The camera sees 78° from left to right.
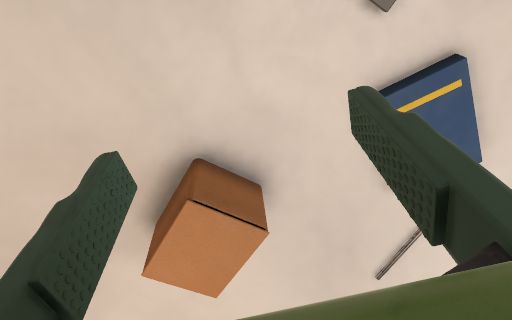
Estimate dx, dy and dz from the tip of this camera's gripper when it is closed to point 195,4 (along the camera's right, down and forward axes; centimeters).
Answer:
(-6.1, -17.2, 22.4)

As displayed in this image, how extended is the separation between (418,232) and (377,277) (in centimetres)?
13.1

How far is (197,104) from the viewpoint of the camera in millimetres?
434

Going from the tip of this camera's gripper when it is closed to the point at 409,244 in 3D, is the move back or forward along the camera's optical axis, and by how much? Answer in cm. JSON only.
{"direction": "forward", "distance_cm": 45.3}

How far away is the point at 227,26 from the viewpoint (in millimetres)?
385

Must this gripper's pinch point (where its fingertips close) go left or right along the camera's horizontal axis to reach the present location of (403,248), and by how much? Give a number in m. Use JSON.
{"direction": "right", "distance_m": 0.289}

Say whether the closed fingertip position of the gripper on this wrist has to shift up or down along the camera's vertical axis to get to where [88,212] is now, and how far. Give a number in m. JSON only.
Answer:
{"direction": "down", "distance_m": 0.027}

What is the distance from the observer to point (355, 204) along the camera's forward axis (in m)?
0.549

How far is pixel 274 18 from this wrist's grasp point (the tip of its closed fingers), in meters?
0.290

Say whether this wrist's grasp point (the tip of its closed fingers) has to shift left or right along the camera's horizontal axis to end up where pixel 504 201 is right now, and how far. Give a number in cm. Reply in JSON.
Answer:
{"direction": "right", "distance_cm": 6.2}

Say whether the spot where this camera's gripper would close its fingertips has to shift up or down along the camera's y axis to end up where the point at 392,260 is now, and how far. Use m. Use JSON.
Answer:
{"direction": "down", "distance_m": 0.204}

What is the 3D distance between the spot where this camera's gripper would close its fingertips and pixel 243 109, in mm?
303

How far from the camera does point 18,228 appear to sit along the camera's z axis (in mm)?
523

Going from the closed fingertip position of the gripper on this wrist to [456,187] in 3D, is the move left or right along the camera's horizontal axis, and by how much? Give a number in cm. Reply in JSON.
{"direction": "right", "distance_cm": 5.6}

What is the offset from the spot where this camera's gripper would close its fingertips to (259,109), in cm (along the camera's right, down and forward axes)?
(1.4, -6.2, 29.8)

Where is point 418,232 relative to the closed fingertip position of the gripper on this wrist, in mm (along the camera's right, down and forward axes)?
(307, 141, 440)

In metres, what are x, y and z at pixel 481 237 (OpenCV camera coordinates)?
(0.049, 0.017, 0.069)

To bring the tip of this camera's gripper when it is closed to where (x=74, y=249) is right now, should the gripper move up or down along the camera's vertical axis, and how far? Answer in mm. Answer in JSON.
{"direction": "down", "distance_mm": 36}
